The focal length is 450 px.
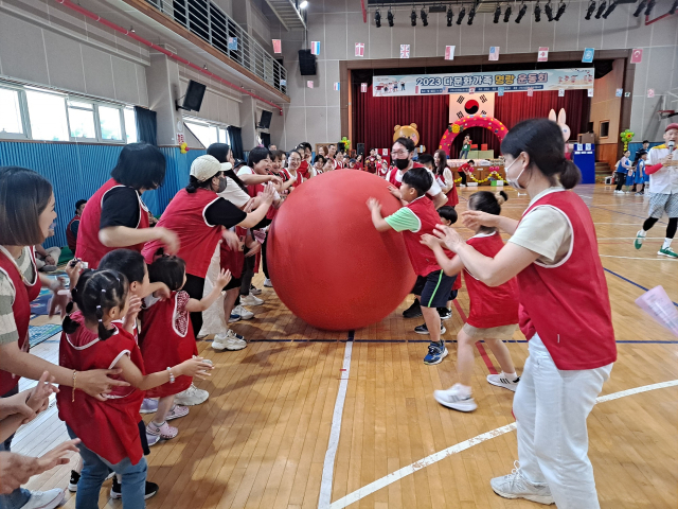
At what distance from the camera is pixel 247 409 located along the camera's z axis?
9.95 feet

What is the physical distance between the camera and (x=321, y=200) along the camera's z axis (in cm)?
368

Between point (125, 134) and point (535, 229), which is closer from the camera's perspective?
point (535, 229)

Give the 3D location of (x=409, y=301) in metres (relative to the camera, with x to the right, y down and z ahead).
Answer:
(0.81, 0.54, 5.21)

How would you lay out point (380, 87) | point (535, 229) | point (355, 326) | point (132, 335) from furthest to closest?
point (380, 87) → point (355, 326) → point (132, 335) → point (535, 229)

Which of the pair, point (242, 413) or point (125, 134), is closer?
point (242, 413)

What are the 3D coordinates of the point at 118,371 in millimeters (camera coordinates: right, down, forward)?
(-859, 455, 1761)

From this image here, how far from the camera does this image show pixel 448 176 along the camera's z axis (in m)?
6.25

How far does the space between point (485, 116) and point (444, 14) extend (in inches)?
199

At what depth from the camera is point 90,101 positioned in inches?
352

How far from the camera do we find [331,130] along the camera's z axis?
19.9m

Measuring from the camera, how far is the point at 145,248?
3016 millimetres

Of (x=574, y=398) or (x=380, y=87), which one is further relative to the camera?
(x=380, y=87)

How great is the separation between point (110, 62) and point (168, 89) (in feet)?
5.32

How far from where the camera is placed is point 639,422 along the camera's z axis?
108 inches

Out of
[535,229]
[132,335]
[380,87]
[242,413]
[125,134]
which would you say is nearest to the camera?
[535,229]

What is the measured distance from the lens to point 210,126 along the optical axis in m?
14.8

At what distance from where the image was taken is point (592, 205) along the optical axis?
13.0 metres

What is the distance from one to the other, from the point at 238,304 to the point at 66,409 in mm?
3193

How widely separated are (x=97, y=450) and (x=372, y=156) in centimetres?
1567

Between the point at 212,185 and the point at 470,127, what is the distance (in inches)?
830

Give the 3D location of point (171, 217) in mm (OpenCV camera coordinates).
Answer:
(-1147, -250, 3094)

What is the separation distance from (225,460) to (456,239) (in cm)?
174
